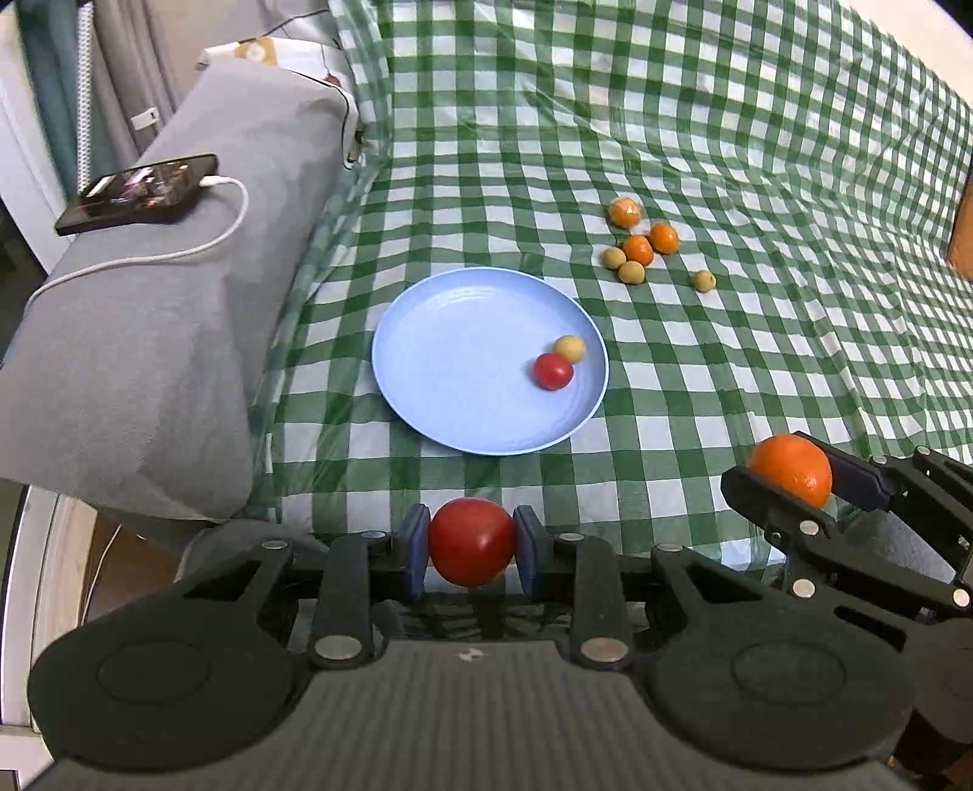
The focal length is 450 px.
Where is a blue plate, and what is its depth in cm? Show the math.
Pixel: (450, 341)
Edges: (371, 345), (608, 378)
Span in the image = sqrt((608 - 371)^2 + (378 - 345)^2) = 239 px
True span ≈ 19.8 cm
Depth = focal length * true span / span in the image = 450 * 19.8 / 239 = 37.3 cm
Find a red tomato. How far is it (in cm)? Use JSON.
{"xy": [472, 540], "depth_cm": 12.8}
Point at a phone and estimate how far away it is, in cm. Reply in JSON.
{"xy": [140, 192], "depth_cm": 25.1}
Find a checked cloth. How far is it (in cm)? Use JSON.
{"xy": [761, 213], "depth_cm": 56.0}
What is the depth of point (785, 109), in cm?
51.4
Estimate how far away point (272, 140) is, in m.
0.353
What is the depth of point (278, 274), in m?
0.362
